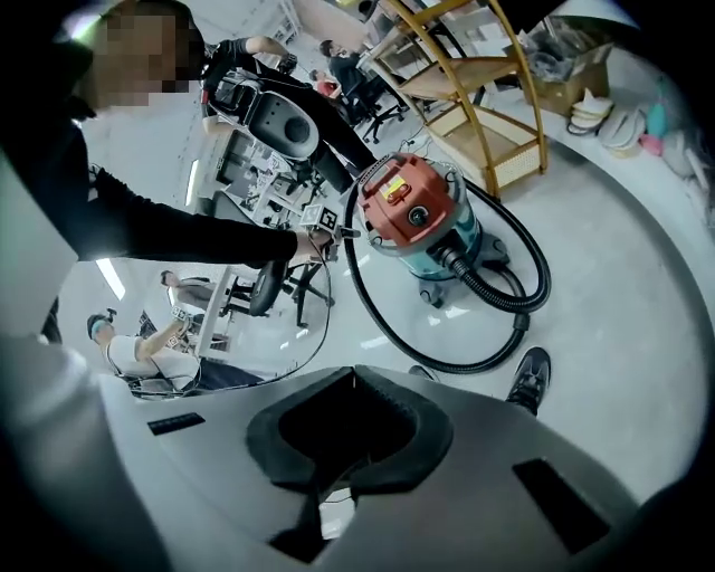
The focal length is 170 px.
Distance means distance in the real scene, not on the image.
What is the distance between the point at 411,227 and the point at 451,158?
77.6 cm

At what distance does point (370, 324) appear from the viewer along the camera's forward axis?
861mm

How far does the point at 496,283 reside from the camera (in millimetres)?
478

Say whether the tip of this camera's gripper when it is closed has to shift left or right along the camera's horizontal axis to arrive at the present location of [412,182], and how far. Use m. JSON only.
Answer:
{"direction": "right", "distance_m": 0.134}

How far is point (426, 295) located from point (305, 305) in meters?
1.173

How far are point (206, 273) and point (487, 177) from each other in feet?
18.575

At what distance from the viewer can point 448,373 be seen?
19.98 inches

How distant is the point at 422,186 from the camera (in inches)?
12.32

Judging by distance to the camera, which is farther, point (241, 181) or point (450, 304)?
point (241, 181)

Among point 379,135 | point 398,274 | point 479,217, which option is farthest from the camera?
point 379,135

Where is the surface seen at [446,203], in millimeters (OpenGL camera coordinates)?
(200, 175, -322)

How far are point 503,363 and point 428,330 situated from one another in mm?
292

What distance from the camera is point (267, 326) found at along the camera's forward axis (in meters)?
2.250

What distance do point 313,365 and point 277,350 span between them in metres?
0.827

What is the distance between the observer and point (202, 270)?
12.223 ft

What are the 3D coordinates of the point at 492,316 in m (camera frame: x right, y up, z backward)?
(0.453, -0.108, -0.462)

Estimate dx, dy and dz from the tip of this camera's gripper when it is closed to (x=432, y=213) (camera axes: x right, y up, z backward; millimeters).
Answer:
(177, 205, -226)

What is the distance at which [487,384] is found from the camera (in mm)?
399

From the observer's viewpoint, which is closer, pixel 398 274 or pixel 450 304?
pixel 450 304

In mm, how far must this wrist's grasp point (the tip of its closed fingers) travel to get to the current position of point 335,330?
992

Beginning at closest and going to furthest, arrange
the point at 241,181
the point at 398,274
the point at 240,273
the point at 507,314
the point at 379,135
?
the point at 507,314, the point at 398,274, the point at 240,273, the point at 379,135, the point at 241,181

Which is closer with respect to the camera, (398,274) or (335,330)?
(398,274)

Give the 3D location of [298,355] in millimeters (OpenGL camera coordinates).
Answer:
(-468, -605, -1321)

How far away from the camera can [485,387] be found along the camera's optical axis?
40.2 centimetres

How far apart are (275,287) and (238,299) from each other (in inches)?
46.11

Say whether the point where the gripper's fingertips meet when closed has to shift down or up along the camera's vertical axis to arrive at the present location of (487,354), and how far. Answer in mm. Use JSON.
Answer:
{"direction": "down", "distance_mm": 173}

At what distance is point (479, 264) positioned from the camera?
495mm
